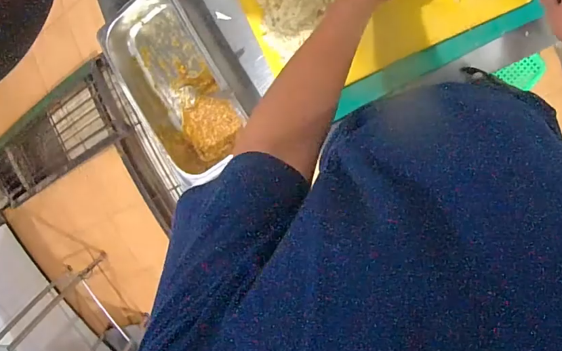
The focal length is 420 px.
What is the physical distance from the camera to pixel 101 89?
1.59m

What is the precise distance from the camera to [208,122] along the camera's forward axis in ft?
2.40

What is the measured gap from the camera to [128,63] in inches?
28.27

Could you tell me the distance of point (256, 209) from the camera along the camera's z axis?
35.1 cm

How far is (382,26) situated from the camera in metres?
0.61

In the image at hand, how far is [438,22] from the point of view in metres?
0.58

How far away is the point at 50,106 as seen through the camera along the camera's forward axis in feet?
5.59

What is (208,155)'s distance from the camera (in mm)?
755

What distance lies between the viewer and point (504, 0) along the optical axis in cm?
54.0
